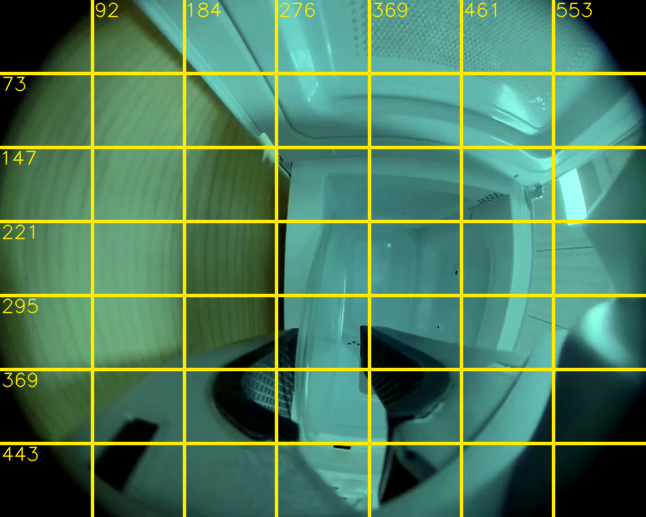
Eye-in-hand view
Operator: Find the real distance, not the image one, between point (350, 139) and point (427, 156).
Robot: 2.0 in
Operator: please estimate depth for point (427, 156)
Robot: 3.1 in
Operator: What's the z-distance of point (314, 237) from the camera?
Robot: 4.4 in
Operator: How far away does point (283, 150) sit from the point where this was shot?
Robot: 3.5 in
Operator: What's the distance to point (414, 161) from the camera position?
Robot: 3.4 in
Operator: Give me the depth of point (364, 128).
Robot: 2.7 in
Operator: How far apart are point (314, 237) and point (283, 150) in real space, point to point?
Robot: 2.6 in
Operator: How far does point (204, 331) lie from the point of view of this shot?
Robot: 2.5 in
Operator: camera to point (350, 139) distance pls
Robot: 3.1 in
